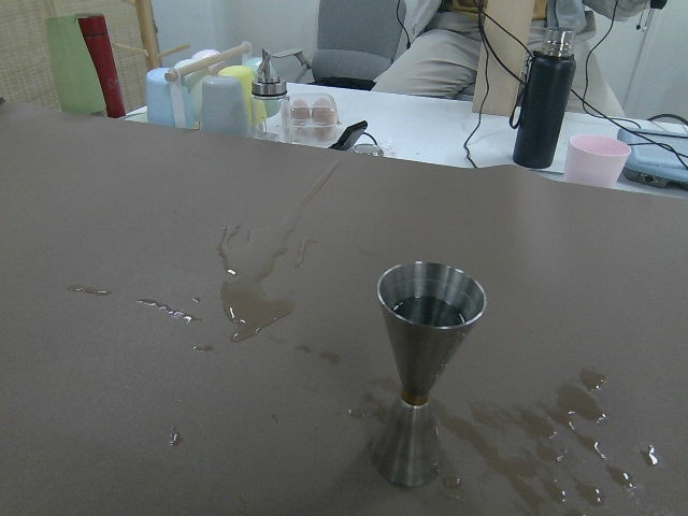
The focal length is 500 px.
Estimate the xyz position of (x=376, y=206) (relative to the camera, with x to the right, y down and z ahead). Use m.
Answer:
(0.035, -0.058, 0.537)

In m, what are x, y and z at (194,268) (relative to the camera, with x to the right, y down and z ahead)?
(-0.131, 0.006, 0.436)

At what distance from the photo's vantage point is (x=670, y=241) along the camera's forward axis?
484mm

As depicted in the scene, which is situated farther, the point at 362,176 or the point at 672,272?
the point at 362,176

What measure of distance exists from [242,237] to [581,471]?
0.34 metres

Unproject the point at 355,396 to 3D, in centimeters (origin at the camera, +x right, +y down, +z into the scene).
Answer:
(0.7, 8.6, 31.8)

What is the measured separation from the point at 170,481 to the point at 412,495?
0.13 m

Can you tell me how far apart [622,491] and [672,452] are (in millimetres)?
47

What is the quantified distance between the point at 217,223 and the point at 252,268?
0.09m

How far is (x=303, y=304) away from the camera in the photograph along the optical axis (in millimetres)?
395

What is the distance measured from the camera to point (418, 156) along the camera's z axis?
3.075 feet

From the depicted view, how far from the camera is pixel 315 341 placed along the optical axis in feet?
1.18

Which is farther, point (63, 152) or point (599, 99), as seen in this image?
point (599, 99)

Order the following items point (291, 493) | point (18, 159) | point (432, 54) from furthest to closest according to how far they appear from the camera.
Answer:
point (432, 54) → point (18, 159) → point (291, 493)

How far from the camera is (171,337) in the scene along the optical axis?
361 mm

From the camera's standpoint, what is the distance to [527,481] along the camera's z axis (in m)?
0.27

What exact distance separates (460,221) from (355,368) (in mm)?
236

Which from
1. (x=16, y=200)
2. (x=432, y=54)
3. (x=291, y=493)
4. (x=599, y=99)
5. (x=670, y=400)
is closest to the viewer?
(x=291, y=493)

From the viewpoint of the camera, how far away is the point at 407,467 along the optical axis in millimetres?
269

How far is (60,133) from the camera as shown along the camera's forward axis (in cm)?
71.0

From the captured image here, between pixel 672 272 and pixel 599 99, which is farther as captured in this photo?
pixel 599 99

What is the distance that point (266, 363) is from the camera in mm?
340

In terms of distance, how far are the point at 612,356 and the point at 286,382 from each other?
8.97 inches
